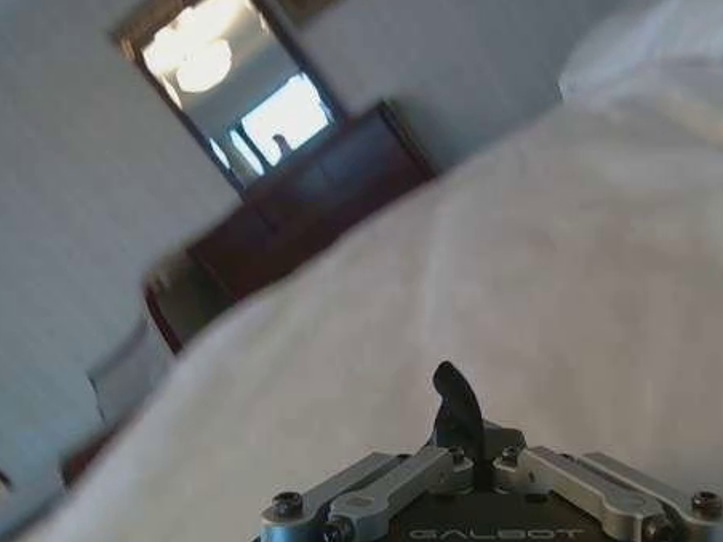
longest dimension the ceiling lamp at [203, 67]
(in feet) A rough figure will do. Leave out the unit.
1

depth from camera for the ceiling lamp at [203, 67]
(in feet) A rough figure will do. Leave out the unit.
10

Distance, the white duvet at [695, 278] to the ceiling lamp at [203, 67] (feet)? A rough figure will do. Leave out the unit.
11

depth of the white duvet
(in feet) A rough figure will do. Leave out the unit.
1

